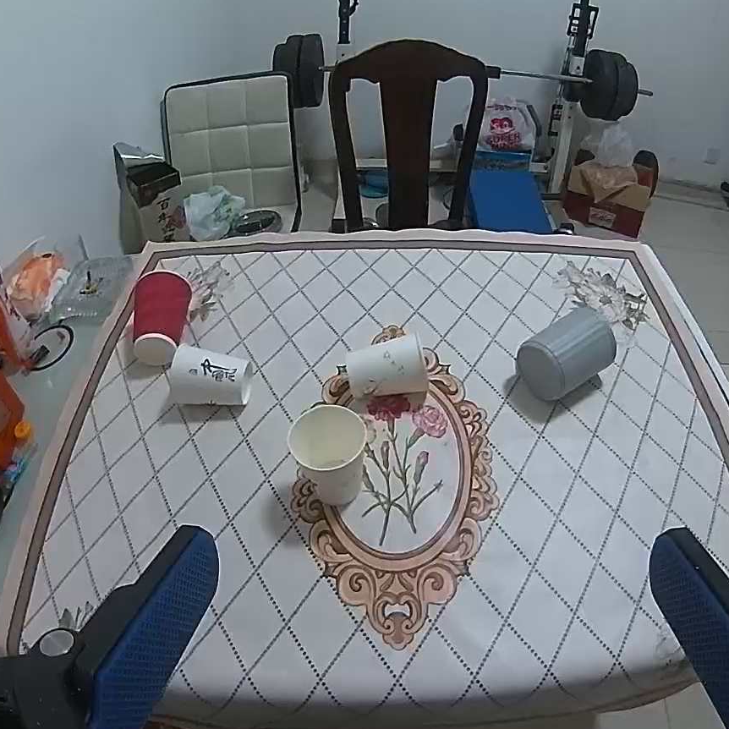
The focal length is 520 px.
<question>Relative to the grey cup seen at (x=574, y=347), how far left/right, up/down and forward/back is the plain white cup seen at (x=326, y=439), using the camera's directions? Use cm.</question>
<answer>left 27 / down 10 / back 9</answer>
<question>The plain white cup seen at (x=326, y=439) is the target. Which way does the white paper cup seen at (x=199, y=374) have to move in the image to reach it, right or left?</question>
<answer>right</answer>
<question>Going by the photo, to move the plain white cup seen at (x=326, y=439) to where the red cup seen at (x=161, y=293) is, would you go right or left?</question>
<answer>left</answer>
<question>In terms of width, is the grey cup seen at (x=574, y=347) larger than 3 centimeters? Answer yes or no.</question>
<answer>yes</answer>
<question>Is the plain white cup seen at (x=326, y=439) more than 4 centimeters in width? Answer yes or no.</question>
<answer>yes</answer>
